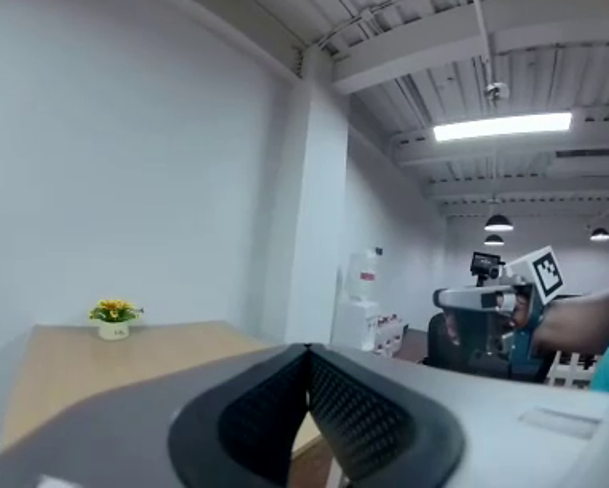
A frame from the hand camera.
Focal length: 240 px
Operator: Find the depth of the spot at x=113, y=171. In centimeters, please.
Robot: 85.0 cm or so.
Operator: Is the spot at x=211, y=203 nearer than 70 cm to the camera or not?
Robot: No.
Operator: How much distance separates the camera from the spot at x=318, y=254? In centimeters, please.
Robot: Estimated at 161.9 cm.
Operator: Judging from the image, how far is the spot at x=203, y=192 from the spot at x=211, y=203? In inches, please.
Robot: roughly 3.0 in
